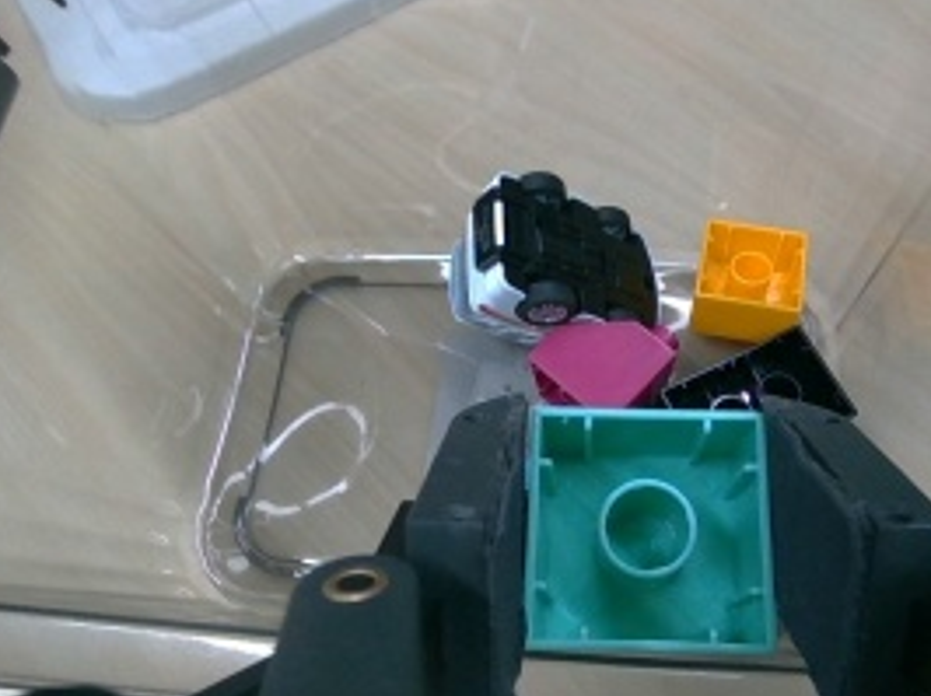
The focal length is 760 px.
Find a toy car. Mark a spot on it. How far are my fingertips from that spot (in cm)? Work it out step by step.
Where the fingertips would meet: pixel (639, 453), depth ≈ 11.2 cm
Toy car: pixel (551, 264), depth ≈ 21.3 cm
Forward = object depth - fingertip depth = 21.3 - 11.2 = 10.1 cm
Right of the fingertips ≈ -1.7 cm
Down from the fingertips ≈ -4.7 cm
Straight-line distance = √(forward² + right² + down²) = √(10.1² + (-1.7)² + (-4.7)²) = 11.3 cm
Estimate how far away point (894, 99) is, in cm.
28.7
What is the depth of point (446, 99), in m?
0.30
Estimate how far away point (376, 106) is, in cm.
29.9
